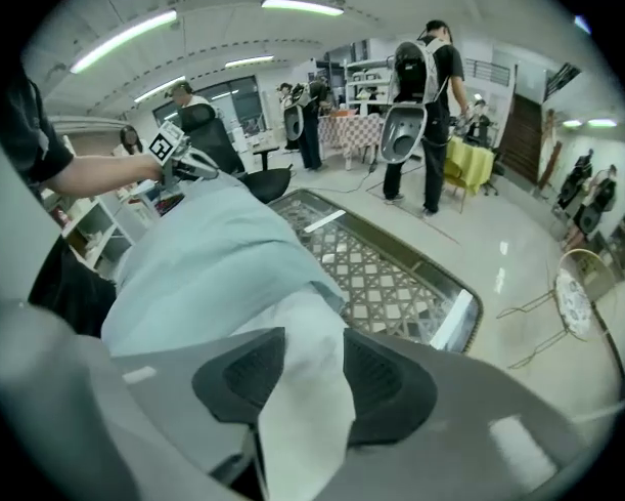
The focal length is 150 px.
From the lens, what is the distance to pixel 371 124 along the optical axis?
1825 mm

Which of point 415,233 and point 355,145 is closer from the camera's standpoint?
point 415,233

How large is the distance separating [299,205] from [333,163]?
8.151 feet

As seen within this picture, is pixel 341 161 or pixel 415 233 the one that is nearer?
pixel 415 233

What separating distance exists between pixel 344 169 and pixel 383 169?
62.4 cm

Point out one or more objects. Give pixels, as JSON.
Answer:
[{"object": "white pillow", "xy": [304, 401]}]

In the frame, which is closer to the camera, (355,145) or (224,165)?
(224,165)

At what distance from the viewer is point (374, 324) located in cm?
23.5

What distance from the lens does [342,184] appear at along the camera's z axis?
193.2 centimetres

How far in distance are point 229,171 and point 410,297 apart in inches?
54.58

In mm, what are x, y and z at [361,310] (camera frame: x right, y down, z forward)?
(87, 107, 256)

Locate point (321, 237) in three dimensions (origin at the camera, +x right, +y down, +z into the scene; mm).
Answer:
(23, -34, 390)

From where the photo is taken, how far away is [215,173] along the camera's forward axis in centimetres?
35.0

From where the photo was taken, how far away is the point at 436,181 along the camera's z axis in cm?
112.4

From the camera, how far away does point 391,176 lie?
141.3 centimetres

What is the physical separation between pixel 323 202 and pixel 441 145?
4.340 ft

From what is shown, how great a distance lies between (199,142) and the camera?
83.1 centimetres

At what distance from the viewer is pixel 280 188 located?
1.04m
